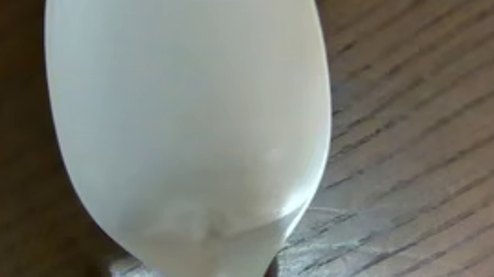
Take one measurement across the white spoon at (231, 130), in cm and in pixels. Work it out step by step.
Actual size ~ 3.8 cm
Opposite edges: (62, 155), (330, 117)
Size in the image = sqrt((330 - 62)**2 + (155 - 117)**2) = 271 px
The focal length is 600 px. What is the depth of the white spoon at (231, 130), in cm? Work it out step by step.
Depth = focal length * actual size / size in the image = 600 * 3.8 / 271 = 8.4 cm
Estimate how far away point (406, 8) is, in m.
0.082
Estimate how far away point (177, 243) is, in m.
0.087
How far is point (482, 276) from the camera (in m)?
0.100
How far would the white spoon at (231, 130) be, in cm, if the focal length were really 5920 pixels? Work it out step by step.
Depth = focal length * actual size / size in the image = 5920 * 3.8 / 271 = 83.0 cm
